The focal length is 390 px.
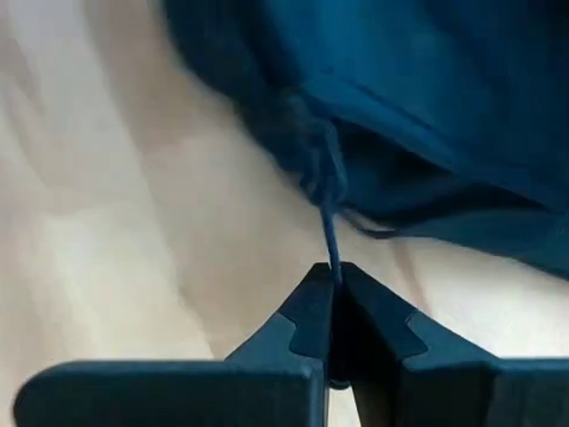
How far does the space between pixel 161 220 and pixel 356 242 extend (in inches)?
3.38

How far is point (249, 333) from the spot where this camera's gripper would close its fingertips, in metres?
0.074

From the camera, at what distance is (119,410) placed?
1.43 inches

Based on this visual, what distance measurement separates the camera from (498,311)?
0.573ft

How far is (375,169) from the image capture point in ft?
0.521

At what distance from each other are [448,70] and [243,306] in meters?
0.134

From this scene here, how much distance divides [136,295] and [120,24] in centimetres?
12.0

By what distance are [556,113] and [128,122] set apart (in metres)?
0.182

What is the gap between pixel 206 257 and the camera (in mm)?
169

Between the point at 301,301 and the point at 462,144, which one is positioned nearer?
the point at 301,301

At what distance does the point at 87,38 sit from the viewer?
17.2 cm

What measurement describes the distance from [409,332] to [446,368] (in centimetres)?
2.1

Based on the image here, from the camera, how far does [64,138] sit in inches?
6.63

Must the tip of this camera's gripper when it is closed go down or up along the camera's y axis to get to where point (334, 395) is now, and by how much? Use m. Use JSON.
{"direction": "down", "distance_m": 0.061}

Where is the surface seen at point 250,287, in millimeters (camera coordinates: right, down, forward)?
(-15, 32, 169)

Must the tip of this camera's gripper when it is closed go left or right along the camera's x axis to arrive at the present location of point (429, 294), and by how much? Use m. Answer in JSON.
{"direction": "right", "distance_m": 0.052}

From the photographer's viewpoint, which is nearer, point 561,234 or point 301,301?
point 301,301

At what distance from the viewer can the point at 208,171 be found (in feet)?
0.562

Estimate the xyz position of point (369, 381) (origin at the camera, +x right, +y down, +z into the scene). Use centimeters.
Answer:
(1.7, 3.3, 7.4)

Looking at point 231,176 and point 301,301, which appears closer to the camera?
point 301,301

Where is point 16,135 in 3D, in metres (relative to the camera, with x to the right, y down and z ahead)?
(-0.114, -0.033, 0.167)

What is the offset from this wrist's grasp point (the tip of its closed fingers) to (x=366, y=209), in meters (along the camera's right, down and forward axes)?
(0.020, -0.021, 0.055)

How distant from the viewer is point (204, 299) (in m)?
0.167

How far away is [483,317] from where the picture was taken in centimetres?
17.4

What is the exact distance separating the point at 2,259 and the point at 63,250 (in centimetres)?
2.4
